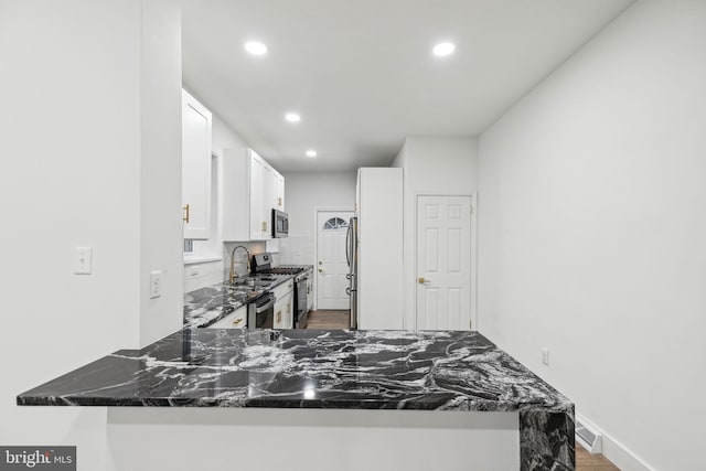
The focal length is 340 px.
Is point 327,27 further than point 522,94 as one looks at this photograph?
No

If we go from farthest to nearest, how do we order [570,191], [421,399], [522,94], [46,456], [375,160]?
1. [375,160]
2. [522,94]
3. [570,191]
4. [46,456]
5. [421,399]

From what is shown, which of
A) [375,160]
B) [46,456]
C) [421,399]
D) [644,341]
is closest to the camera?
[421,399]

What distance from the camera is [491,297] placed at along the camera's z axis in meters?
3.99

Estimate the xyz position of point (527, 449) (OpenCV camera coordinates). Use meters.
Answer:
(0.48, 0.59, 0.94)

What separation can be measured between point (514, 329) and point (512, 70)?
2363 mm

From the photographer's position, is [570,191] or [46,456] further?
[570,191]

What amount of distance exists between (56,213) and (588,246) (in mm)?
2879

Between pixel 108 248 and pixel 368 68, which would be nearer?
pixel 108 248

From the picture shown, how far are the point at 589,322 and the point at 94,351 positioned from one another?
2.73 metres

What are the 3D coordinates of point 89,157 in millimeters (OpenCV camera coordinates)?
(-1000, -298, 1301)

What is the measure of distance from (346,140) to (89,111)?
3.57 meters

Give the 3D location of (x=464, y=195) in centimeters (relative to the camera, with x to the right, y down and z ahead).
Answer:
(144, -51, 441)

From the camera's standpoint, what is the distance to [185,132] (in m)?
2.15

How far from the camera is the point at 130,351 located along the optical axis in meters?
1.26

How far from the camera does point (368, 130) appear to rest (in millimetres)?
4203

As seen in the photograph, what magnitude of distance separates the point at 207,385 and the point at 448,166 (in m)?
4.03

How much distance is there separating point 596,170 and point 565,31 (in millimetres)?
904

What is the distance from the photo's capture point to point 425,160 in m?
4.40

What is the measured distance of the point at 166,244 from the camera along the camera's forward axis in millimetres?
1455

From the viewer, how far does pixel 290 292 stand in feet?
14.4

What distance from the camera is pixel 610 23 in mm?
2092

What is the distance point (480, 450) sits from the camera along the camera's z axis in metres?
1.00
